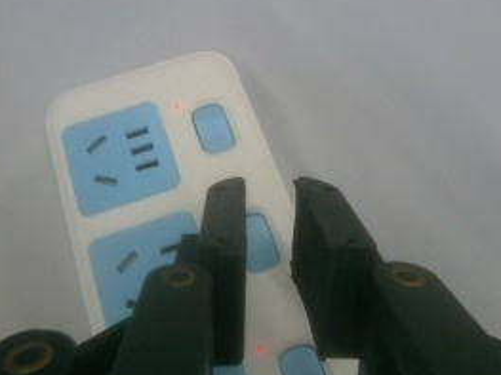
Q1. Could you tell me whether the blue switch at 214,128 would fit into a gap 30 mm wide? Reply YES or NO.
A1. YES

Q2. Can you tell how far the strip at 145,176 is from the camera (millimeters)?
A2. 138 mm

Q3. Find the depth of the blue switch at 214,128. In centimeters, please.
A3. 14.5 cm

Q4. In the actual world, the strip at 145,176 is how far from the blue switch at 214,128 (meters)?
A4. 0.029 m

